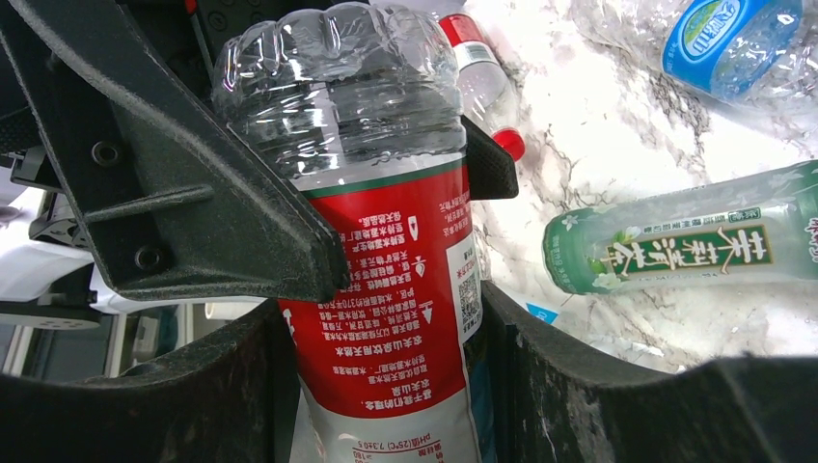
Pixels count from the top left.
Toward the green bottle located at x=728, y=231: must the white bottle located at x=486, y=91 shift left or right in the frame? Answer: Right.
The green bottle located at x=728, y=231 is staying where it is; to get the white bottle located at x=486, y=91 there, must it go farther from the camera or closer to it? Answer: Closer.
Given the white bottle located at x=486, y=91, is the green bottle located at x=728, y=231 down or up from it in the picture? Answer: Down.
